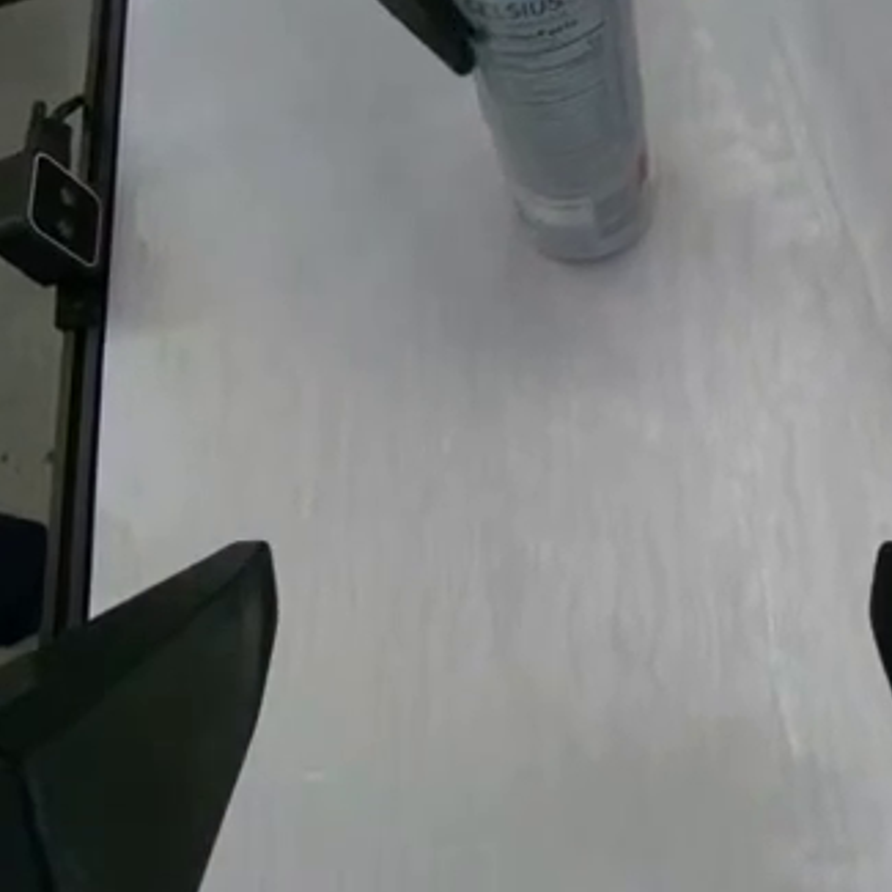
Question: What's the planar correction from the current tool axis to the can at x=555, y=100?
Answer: Shift 0.8 cm to the right and 5.8 cm up.

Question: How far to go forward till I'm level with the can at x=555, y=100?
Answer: The can at x=555, y=100 is 21.5 cm ahead.

